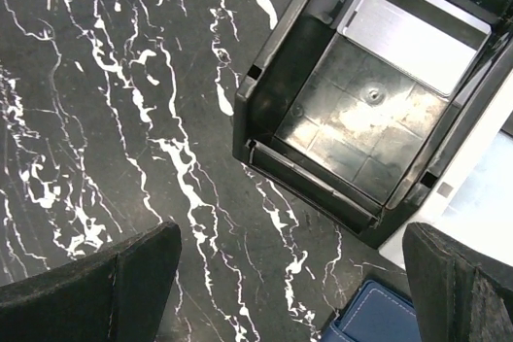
If every pixel's x were replaced by width minus x, which side would the flat grey rectangle at pixel [417, 37] land on, left or right?
Left.
If the photo were rotated a quarter turn clockwise, would the black tray at pixel [380, 114] end up nearer the top or bottom?
Bottom.
